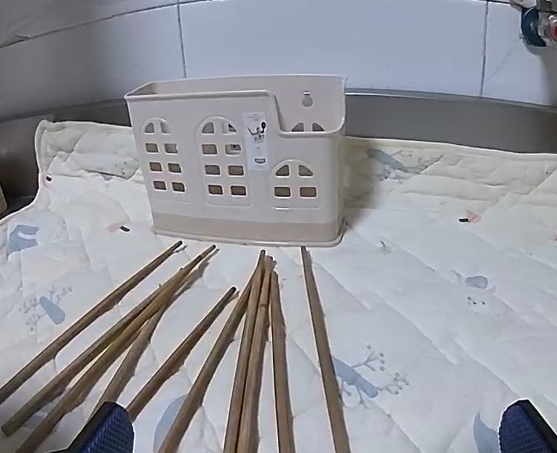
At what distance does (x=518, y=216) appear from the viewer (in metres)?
0.42

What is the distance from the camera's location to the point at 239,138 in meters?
0.37

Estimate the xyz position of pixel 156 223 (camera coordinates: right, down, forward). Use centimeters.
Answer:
(-12.4, -0.4, 45.3)

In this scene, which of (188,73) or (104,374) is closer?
(104,374)

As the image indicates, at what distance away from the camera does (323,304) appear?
1.110 ft

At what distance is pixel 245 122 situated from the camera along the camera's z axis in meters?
0.36

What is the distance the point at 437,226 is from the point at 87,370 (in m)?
0.34

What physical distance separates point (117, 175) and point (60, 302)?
0.687 feet

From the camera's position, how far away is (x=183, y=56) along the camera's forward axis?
1.634 ft

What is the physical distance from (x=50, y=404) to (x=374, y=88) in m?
0.42

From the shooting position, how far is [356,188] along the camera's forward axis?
0.48 meters

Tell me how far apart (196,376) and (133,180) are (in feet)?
1.03

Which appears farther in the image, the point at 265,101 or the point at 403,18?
the point at 403,18

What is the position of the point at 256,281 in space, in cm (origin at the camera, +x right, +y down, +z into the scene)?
(-1.8, 4.3, 35.9)

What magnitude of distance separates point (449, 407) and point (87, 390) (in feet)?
0.77

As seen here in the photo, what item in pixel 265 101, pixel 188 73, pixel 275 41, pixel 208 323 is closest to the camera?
pixel 208 323

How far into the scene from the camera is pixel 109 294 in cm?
37.0

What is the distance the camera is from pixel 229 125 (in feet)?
1.21

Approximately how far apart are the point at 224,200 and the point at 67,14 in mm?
346

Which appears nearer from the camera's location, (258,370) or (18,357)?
(258,370)

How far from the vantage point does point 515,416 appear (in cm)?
9.4

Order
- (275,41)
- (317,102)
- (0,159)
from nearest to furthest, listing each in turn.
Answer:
1. (317,102)
2. (275,41)
3. (0,159)

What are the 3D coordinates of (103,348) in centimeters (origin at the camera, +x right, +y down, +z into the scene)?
(-13.0, 8.6, 31.0)
